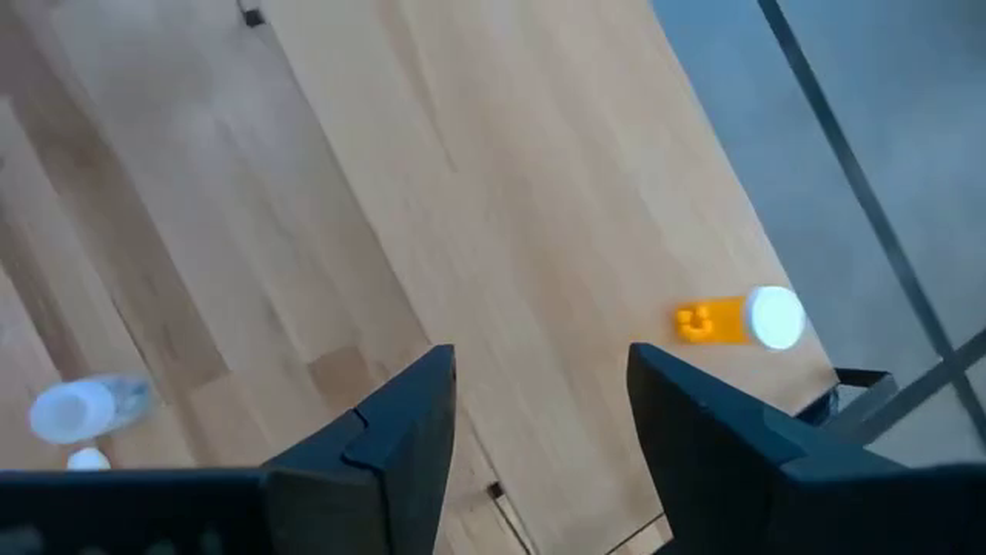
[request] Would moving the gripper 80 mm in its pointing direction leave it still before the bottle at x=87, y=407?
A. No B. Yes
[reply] B
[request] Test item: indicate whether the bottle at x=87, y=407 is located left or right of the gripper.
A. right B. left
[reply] B
